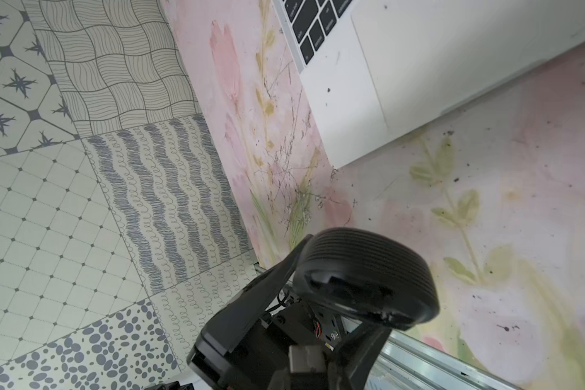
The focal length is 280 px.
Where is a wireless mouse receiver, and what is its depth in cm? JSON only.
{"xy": [305, 358], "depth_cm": 9.5}
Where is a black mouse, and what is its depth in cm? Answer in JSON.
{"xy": [364, 274], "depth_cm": 9.9}
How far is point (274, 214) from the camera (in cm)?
49.8
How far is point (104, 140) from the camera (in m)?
0.611
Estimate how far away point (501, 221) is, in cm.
16.8
